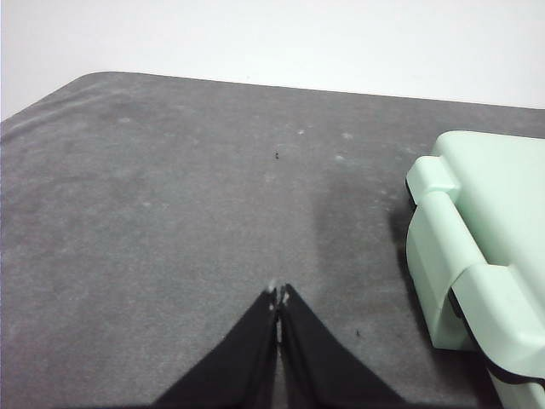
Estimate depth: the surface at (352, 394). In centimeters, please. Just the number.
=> 6.8
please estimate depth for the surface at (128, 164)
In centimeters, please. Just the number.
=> 42.2
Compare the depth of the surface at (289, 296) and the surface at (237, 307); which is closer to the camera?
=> surface at (289, 296)
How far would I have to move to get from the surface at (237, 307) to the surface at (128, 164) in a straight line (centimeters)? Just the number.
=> 23.5
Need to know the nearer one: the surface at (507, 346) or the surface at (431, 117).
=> surface at (507, 346)
